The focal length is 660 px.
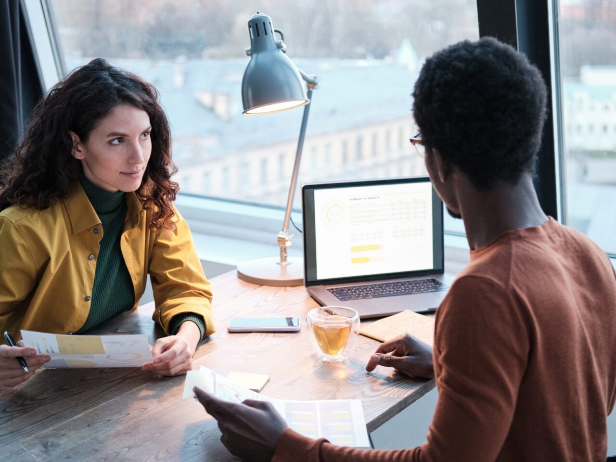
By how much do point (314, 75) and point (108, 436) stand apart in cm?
118

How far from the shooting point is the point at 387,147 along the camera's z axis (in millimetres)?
2535

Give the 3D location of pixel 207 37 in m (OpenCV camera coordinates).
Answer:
(-0.42, -0.81, 2.76)

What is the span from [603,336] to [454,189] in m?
0.31

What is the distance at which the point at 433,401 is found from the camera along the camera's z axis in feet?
7.66

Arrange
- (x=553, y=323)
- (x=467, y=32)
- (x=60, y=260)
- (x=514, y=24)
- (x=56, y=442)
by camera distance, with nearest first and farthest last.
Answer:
(x=553, y=323)
(x=56, y=442)
(x=60, y=260)
(x=514, y=24)
(x=467, y=32)

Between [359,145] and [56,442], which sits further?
[359,145]

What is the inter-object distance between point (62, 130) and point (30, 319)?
448mm

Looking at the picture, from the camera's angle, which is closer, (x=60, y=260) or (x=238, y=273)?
(x=60, y=260)

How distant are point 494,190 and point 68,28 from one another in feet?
9.04

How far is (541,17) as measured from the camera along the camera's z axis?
1.89 m

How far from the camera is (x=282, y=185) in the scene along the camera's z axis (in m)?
2.84

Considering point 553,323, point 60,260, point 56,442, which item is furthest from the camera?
point 60,260

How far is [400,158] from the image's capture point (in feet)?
8.29

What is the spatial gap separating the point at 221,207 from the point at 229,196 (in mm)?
61

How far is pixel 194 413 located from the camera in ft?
4.00

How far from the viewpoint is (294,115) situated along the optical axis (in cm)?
269

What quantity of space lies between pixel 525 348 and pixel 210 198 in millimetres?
2331

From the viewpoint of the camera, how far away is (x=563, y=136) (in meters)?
2.11

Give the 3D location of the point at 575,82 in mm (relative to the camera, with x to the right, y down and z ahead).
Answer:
(816, -454, 2020)

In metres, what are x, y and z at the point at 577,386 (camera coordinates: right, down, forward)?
(0.37, 0.21, 0.91)

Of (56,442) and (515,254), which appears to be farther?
(56,442)

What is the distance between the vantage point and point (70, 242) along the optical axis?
1.55m
